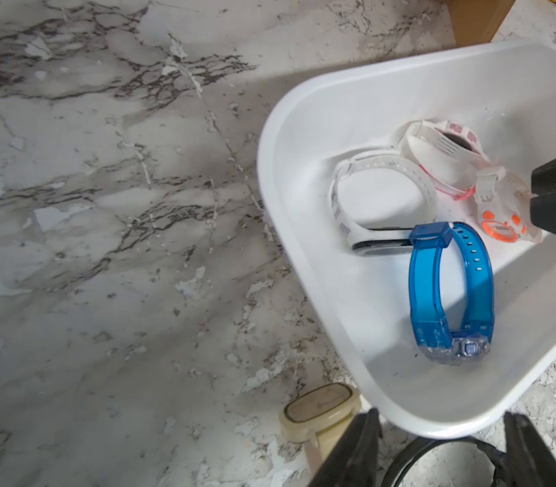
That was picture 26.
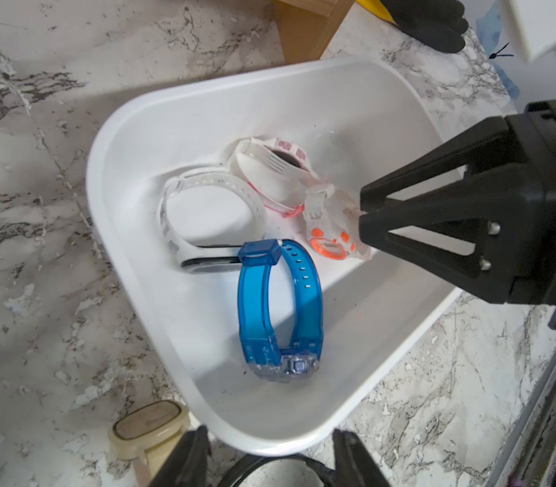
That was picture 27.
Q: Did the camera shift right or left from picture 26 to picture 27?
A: right
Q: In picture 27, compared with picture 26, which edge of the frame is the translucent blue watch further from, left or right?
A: right
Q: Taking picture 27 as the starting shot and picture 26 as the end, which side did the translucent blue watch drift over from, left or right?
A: left
